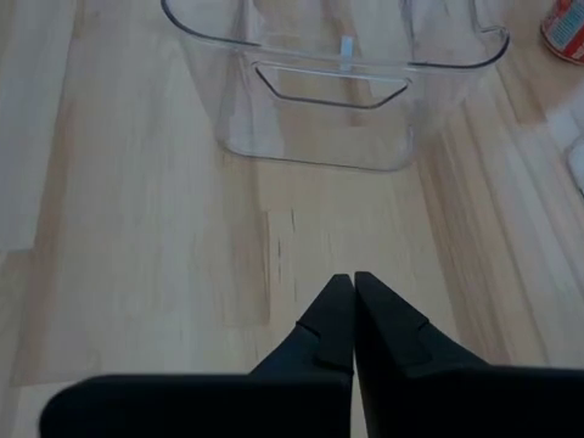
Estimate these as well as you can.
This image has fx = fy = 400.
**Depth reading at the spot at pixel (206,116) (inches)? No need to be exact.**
11

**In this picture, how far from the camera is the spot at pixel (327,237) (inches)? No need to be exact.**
10

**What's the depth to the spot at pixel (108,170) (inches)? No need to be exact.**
11

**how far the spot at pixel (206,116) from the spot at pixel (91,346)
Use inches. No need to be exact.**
7

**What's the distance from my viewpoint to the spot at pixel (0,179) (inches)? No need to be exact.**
10

